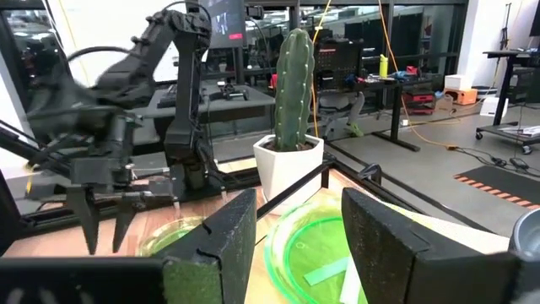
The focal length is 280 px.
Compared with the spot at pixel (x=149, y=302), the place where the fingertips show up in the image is higher.
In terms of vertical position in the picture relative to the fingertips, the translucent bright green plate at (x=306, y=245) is further down.
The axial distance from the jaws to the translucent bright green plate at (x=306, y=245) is 0.11m.
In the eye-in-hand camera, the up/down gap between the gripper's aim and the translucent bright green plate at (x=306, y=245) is 0.11m down.
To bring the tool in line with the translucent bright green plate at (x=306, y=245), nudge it right.
